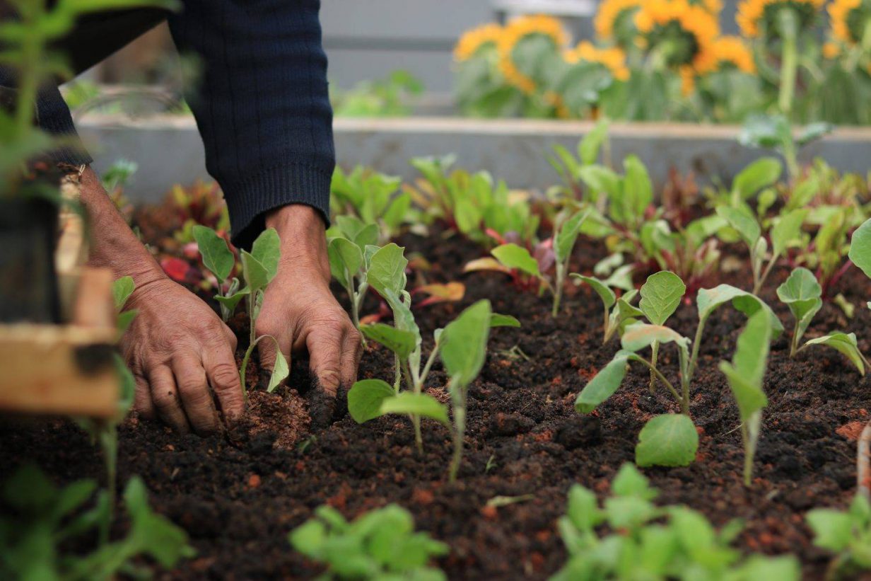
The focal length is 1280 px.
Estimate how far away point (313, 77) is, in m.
1.282
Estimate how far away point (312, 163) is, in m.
1.263
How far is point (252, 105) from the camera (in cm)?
127.1
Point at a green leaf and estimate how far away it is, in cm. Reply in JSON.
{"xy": [750, 366], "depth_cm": 88.9}
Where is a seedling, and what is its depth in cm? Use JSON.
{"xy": [639, 337], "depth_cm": 94.3}
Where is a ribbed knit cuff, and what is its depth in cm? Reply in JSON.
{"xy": [273, 196], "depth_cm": 123.6}
